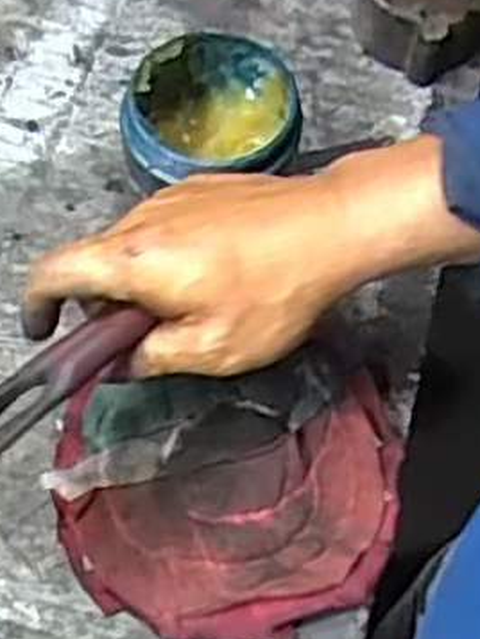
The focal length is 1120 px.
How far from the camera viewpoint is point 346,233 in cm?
45.6

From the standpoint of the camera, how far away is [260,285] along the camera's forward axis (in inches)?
17.88

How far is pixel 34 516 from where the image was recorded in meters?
0.555

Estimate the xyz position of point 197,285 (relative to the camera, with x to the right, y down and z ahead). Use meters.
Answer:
(-0.017, -0.014, 0.451)

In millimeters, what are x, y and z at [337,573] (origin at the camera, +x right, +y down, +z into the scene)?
(46, 121, 542)

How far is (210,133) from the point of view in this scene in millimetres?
608

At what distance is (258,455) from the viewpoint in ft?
1.856

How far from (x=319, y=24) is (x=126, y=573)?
14.68 inches

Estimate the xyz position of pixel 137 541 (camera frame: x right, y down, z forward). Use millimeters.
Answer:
(-50, 106, 541)

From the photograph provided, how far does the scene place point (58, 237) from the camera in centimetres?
63.0

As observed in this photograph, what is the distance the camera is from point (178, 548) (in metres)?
0.543

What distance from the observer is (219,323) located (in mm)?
456

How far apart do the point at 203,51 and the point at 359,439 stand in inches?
8.66

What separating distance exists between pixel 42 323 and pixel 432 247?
17.4 centimetres

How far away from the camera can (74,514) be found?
547mm
